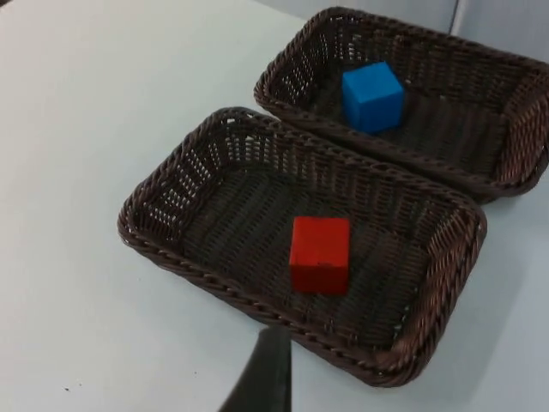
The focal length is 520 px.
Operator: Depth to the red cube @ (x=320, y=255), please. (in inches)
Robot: 17.1 inches
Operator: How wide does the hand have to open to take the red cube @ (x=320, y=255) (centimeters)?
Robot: 4.9 centimeters
